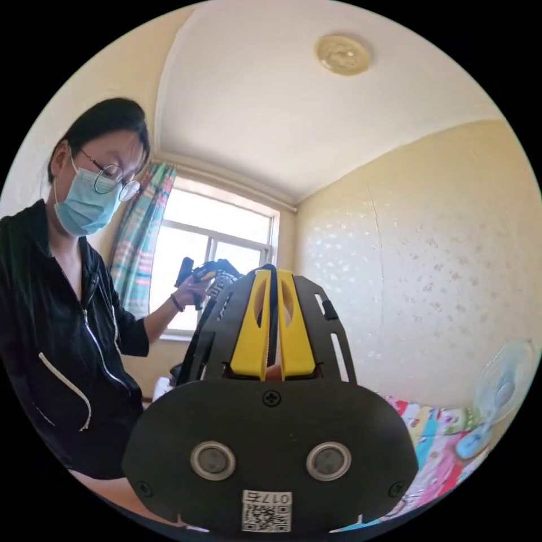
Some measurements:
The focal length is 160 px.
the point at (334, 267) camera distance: 1.72m
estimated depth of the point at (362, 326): 1.29m
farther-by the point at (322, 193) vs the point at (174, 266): 0.35m
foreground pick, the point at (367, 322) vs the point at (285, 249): The point at (367, 322)
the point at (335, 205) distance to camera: 1.84m
